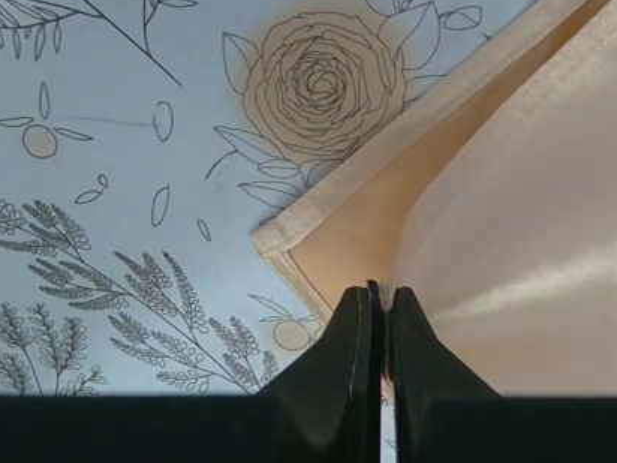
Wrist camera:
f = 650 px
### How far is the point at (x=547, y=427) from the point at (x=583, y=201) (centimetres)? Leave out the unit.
16

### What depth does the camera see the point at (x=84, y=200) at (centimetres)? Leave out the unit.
19

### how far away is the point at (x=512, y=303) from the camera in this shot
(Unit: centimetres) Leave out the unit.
19

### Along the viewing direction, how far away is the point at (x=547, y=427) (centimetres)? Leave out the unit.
3

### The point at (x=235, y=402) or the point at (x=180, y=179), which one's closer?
point at (x=235, y=402)

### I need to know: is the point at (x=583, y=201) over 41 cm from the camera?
nope

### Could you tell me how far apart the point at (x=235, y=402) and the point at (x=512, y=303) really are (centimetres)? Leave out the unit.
17

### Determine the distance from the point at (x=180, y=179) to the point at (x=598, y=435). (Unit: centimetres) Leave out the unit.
16

